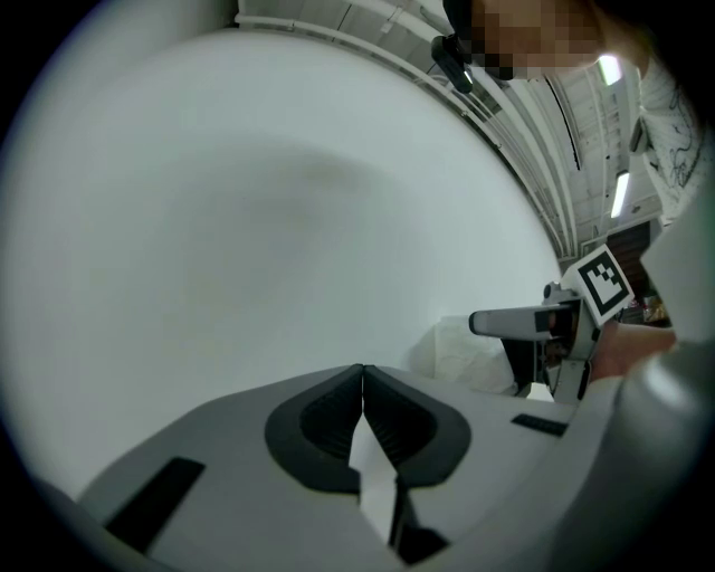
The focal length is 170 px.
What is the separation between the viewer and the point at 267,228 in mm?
148

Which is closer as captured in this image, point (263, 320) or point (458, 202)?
point (263, 320)

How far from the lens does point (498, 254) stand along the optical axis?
35.9 cm

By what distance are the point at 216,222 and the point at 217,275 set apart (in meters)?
0.052

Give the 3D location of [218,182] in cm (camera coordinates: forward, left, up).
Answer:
(13.1, 14.9, 10.8)

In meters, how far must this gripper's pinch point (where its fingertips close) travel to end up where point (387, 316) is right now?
0.082

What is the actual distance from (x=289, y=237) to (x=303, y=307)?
71 millimetres

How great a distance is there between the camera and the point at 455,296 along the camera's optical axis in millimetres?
245

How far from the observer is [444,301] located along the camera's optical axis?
23.2cm

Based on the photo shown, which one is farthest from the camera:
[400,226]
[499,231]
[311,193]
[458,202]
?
[499,231]

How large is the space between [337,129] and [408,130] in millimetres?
199

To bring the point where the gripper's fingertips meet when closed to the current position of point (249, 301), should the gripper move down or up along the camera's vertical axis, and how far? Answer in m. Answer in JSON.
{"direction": "up", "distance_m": 0.039}

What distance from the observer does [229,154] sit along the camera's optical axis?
13.9cm

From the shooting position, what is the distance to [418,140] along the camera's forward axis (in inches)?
12.11

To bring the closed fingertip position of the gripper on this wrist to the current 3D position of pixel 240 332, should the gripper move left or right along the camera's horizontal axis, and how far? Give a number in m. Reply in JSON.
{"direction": "left", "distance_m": 0.108}

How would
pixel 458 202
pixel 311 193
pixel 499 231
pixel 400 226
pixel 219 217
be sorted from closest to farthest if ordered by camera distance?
pixel 219 217
pixel 311 193
pixel 400 226
pixel 458 202
pixel 499 231

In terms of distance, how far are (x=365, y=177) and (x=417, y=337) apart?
231 mm

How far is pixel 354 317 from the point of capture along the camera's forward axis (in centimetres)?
17.0

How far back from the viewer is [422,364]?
197mm

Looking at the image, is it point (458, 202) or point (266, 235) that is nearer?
point (266, 235)

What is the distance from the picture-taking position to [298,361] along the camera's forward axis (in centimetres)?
13.9

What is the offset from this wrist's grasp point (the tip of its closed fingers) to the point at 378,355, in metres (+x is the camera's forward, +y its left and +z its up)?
(0.064, -0.012, -0.024)

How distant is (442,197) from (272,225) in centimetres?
31.4

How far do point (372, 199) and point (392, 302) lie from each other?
0.139 m

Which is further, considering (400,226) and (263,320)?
(400,226)

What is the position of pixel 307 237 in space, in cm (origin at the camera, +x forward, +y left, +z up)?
(16.5, 5.3, 4.8)

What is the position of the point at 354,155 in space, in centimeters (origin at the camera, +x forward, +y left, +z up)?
(21.9, 0.7, 19.5)
